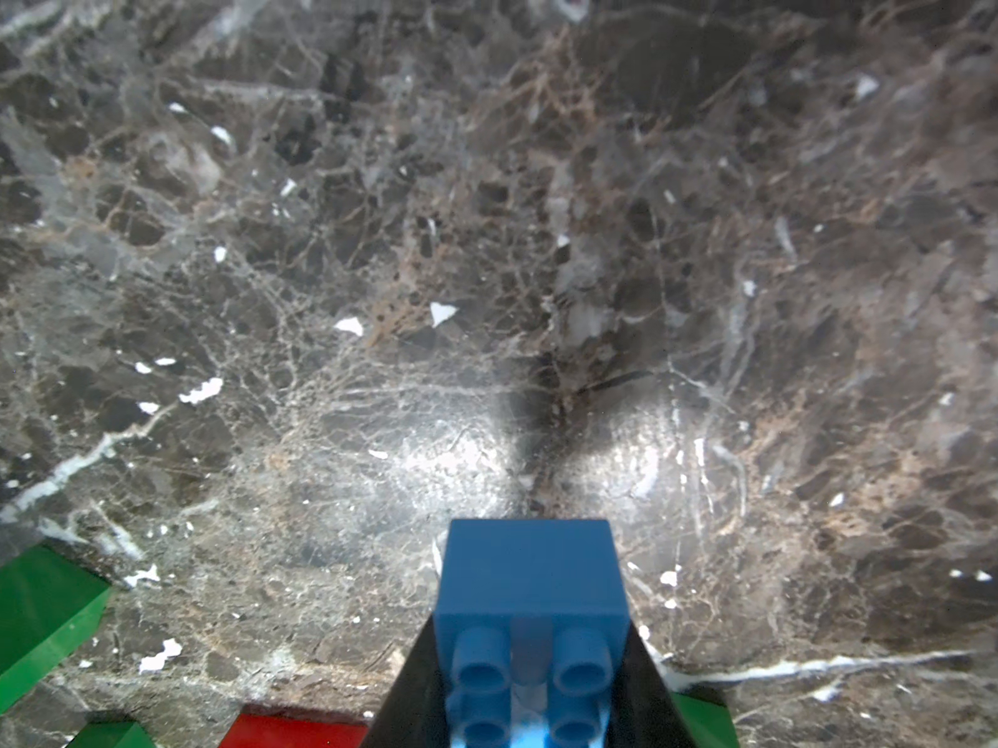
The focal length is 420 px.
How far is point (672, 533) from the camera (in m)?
0.138
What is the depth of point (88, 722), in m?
0.210
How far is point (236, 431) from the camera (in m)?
0.142
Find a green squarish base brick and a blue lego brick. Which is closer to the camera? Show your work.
Green squarish base brick: pixel (25, 616), depth ≈ 15.3 cm
Blue lego brick: pixel (532, 614), depth ≈ 7.2 cm
Comparison: 7.2 < 15.3
Answer: blue lego brick
